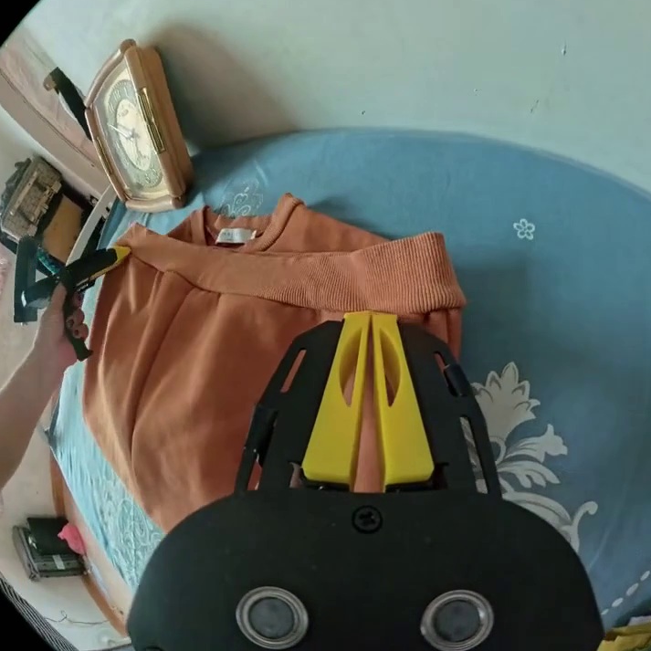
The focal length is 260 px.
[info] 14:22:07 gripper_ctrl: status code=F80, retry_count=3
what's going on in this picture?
a wrist or gripper camera looks down at a rust-orange garment on a blue patterned cover, with a second yellow-tipped gripper held in someone's hand on the left and a clock standing near the wall.
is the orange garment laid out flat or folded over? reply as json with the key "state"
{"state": "folded over"}
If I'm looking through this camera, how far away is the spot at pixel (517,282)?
25.8 centimeters
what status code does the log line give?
F80
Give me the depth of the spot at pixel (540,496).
18.7 centimeters
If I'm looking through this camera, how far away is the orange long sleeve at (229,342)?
32.5 centimeters
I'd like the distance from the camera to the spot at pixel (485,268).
28.0 centimeters
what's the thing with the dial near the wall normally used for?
telling the time
